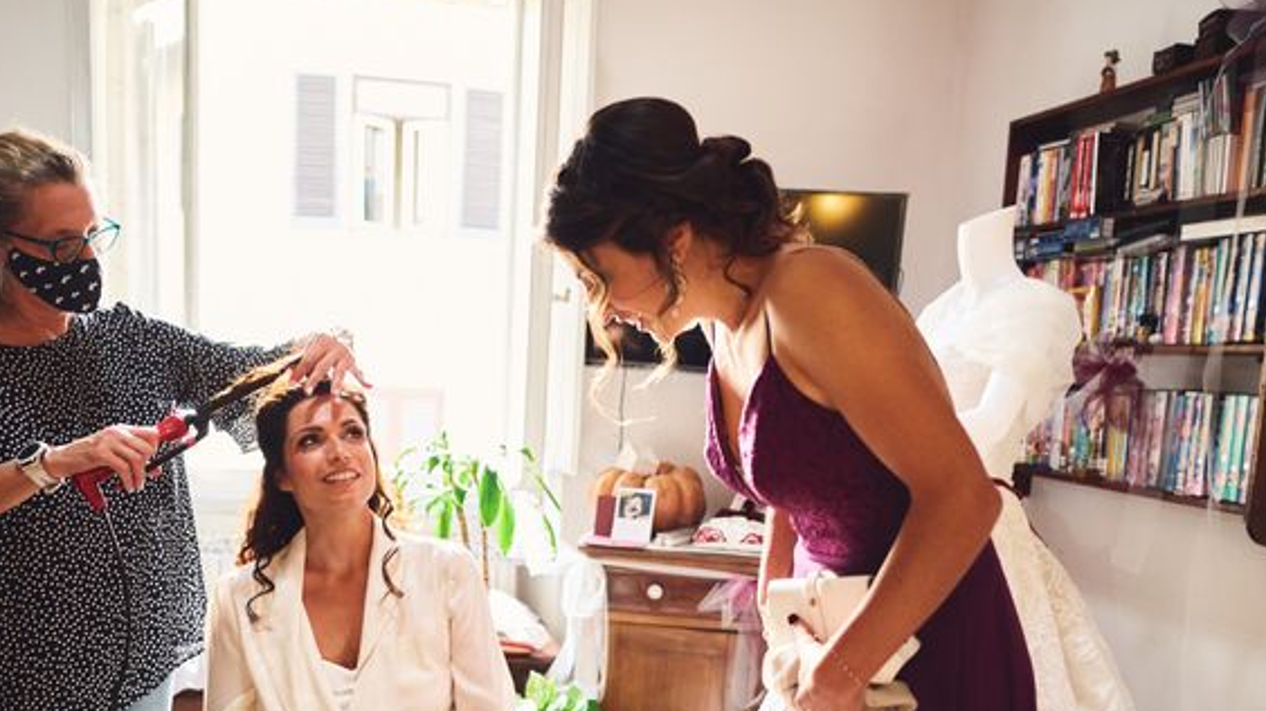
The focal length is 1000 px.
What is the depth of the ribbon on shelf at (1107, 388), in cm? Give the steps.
Edges: (1100, 340), (1100, 425)
True span ≈ 20.1 cm
Apparent span = 425 - 340 = 85 px
Depth = focal length · true span / apparent span = 1000 · 20.1 / 85 = 236.5 cm
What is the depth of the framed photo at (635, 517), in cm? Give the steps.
Edges: (633, 487), (633, 546)
True span ≈ 16.6 cm
Apparent span = 546 - 487 = 59 px
Depth = focal length · true span / apparent span = 1000 · 16.6 / 59 = 281.4 cm
